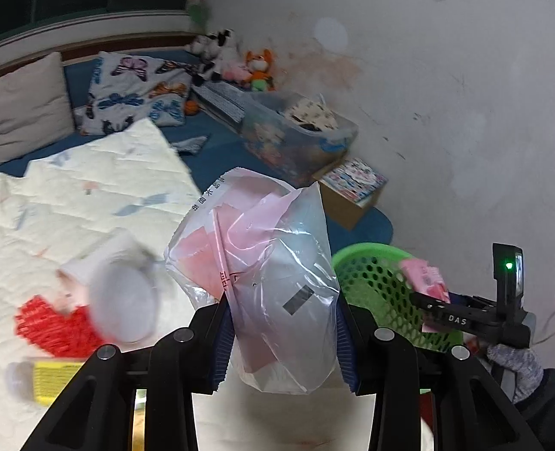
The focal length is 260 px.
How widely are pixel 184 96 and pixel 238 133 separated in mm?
451

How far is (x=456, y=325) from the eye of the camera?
0.22 m

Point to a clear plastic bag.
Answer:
[265,271]

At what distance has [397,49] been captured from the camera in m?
0.73

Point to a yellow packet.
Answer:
(54, 378)

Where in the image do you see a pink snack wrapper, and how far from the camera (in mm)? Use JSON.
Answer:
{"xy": [426, 277], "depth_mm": 327}

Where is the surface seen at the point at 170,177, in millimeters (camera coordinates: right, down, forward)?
(-172, -76, 393)

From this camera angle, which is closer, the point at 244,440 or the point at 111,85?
the point at 244,440

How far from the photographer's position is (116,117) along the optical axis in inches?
42.35

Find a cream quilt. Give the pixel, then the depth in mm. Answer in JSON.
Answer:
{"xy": [67, 202], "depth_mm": 308}

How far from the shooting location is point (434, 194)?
2.757ft

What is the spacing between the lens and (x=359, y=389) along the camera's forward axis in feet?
0.22

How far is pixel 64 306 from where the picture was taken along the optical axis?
208mm

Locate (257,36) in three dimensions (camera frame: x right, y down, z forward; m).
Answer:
(-0.117, -1.060, 1.203)

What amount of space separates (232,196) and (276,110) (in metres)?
1.03

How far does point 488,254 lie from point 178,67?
1752 millimetres

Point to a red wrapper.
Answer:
(54, 327)

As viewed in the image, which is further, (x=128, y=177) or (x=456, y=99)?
(x=456, y=99)

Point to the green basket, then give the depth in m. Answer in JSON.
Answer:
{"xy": [372, 288], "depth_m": 0.474}

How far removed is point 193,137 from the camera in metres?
1.15

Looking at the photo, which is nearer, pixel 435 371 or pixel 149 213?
pixel 435 371

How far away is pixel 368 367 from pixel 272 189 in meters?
0.09

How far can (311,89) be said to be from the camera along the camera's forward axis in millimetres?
1096
